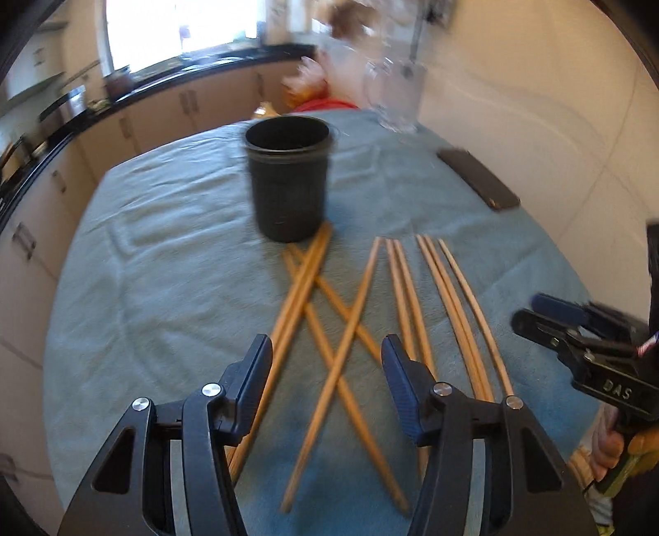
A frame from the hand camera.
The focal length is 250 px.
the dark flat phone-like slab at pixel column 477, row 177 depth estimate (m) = 0.342
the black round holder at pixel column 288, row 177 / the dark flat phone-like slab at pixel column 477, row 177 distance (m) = 0.330
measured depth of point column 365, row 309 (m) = 0.205
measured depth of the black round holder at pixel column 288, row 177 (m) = 0.186
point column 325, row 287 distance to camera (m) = 0.211
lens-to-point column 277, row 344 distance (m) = 0.178
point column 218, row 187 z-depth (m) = 0.299
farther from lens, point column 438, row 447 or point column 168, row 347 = point column 168, row 347
